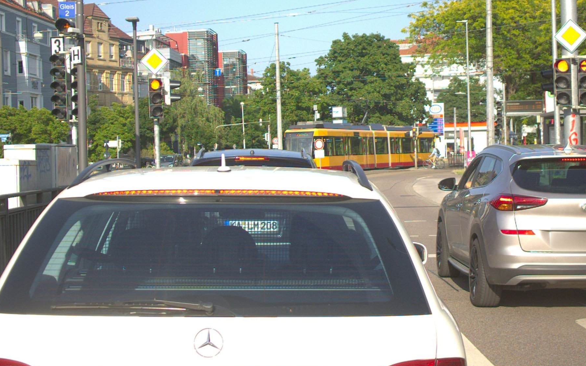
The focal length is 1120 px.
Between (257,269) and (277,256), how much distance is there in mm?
147

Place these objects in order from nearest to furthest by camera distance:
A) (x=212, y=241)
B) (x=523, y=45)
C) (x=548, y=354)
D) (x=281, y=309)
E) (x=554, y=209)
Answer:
(x=281, y=309)
(x=212, y=241)
(x=548, y=354)
(x=554, y=209)
(x=523, y=45)

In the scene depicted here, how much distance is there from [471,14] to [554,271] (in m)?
59.2

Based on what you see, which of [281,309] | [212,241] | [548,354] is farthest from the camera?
[548,354]

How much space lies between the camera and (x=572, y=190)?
1042 cm

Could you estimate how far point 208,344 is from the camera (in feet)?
10.8

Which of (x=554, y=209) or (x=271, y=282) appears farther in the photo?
(x=554, y=209)

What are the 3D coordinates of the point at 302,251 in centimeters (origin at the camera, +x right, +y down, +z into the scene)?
(3, 22, 363)

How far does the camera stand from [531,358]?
859 centimetres

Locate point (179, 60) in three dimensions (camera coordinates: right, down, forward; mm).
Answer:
(-2296, -2470, 22653)

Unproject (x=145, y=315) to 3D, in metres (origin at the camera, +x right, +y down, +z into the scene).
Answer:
(-0.43, 0.38, 3.26)

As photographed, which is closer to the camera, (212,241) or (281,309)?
(281,309)

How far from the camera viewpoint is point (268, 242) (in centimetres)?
356

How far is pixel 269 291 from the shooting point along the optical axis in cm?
346

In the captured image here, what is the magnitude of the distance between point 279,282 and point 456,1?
220 feet

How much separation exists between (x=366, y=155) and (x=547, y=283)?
66.7 m

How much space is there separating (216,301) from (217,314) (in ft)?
0.49

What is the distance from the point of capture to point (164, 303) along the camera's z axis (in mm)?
3260

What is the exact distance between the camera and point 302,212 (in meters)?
3.71

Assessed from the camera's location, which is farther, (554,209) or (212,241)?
(554,209)

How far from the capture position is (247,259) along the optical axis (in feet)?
10.8

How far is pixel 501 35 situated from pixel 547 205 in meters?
57.6

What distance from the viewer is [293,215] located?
12.0 feet
